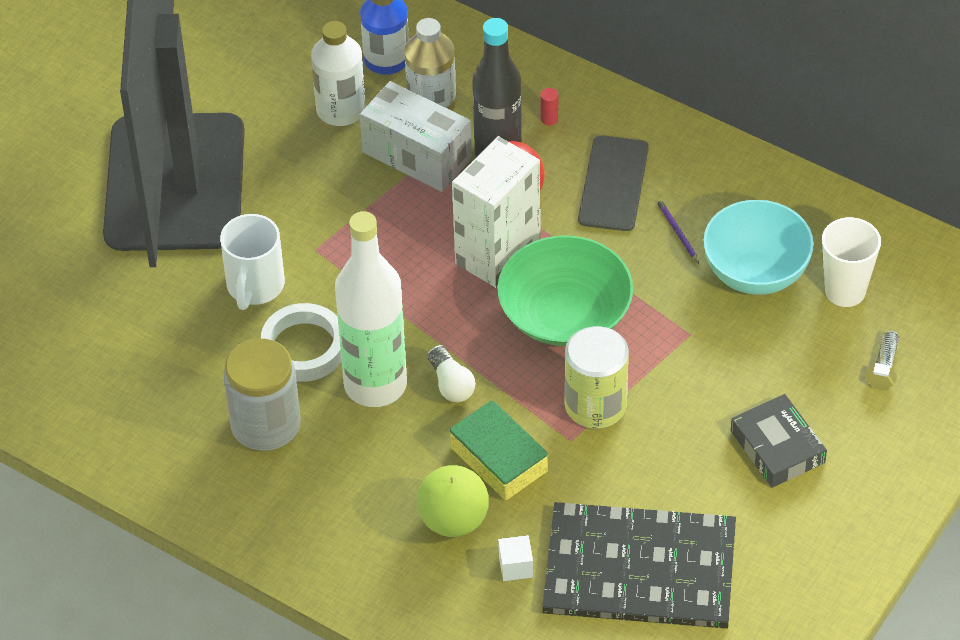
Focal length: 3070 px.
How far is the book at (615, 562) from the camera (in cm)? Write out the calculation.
True size ≈ 20.9 cm
Endpoints: (548, 557), (731, 572)
Apparent size = √((731 - 548)² + (572 - 557)²) = 184 px
Depth = focal length × true size / apparent size = 3070 × 20.9 / 184 = 348.7 cm
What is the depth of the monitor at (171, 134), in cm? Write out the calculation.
True size ≈ 17.1 cm
Endpoints: (111, 129), (243, 140)
Apparent size = √((243 - 111)² + (140 - 129)²) = 132 px
Depth = focal length × true size / apparent size = 3070 × 17.1 / 132 = 397.7 cm
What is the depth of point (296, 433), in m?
3.627
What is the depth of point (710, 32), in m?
4.052
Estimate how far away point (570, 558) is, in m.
3.505
